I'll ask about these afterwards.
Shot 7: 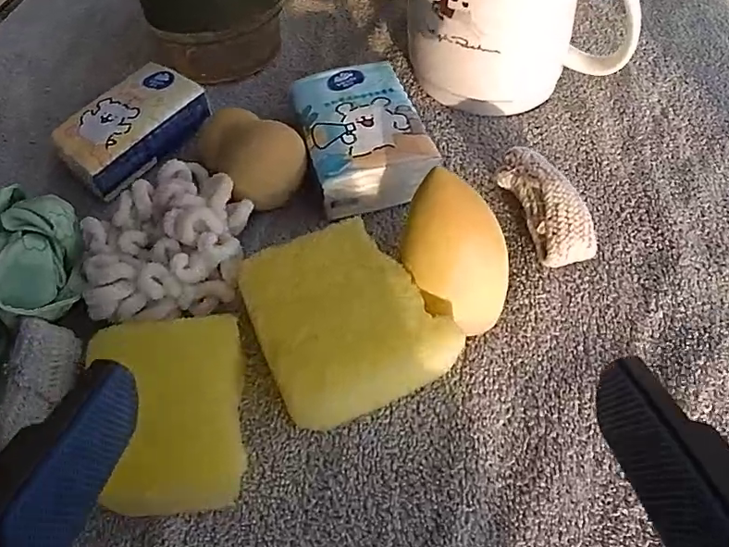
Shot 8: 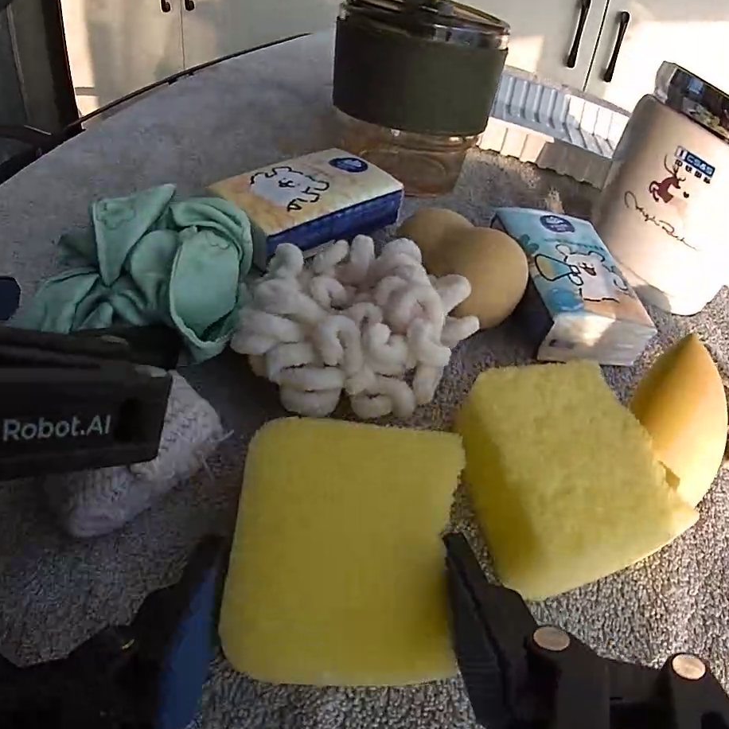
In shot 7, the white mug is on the right.
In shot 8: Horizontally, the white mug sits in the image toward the right.
